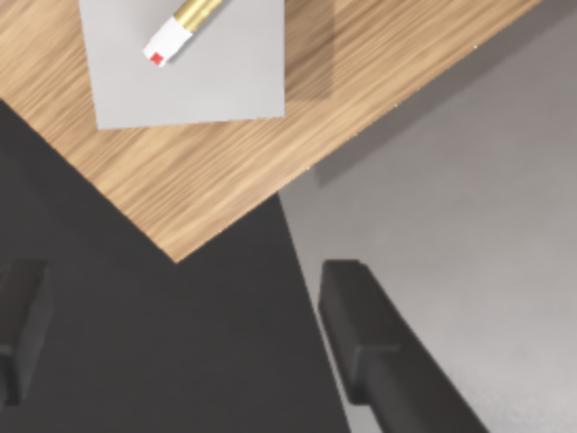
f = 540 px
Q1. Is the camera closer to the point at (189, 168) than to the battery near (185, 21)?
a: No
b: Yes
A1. a

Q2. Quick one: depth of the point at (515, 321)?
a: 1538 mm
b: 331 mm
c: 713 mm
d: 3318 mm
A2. c

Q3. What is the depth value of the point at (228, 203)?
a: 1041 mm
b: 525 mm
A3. b

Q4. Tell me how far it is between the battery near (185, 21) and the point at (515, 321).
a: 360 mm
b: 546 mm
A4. b

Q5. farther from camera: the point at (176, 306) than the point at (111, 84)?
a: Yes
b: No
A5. a

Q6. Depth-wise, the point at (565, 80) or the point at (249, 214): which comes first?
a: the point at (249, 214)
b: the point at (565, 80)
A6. b

